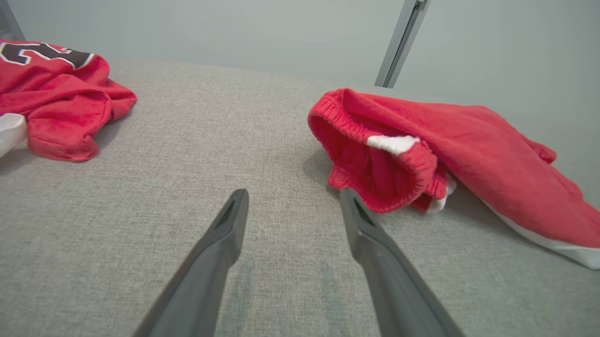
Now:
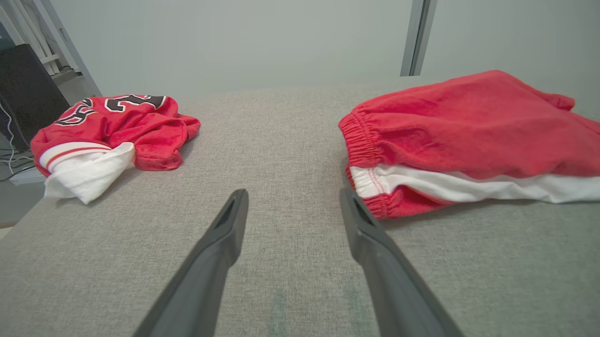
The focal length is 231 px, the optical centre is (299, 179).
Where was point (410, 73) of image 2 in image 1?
[384, 84]
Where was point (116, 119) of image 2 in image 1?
[11, 75]
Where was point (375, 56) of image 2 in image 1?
[355, 58]
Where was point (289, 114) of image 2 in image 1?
[255, 109]
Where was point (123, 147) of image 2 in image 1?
[6, 120]
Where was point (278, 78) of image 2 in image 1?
[248, 58]
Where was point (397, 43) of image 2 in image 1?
[378, 50]
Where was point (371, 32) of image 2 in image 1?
[355, 31]
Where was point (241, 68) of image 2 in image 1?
[207, 37]
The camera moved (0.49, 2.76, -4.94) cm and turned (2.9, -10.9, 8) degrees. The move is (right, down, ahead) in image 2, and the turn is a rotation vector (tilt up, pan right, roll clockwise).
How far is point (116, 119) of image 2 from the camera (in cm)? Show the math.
In image 1: (11, 75)
Lens distortion: too large to triangulate
Estimated depth: about 28.3 cm
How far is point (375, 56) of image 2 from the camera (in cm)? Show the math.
In image 1: (355, 58)
Lens distortion: small
Corrected for the turn = (355, 58) rotated by (-2.9, 10.9, -8) degrees = (384, 56)
Shift in x = 384 - 375 = 9 px, too small to triangulate
Estimated depth: about 67.2 cm
